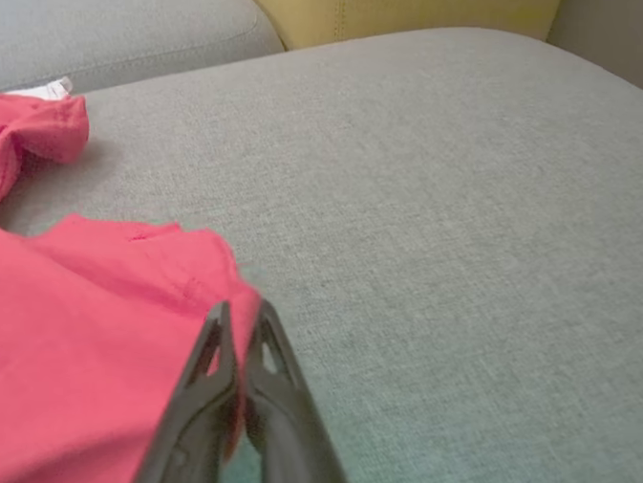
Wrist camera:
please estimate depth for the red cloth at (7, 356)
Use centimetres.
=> 13.3 cm.
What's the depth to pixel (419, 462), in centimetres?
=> 15.5 cm.
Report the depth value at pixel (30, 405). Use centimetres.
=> 12.3 cm.
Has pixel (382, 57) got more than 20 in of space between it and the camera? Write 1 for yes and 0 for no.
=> 0
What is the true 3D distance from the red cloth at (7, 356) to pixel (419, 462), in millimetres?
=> 138 mm.
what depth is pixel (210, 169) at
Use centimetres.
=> 25.6 cm.
